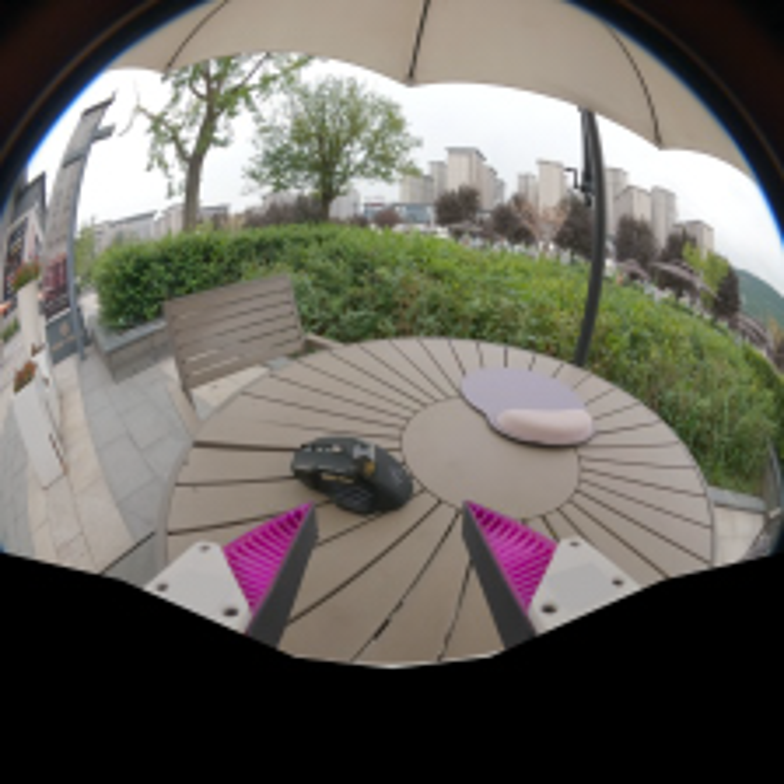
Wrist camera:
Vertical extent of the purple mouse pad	1.1 inches
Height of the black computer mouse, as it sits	1.4 inches
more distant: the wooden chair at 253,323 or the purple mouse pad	the wooden chair
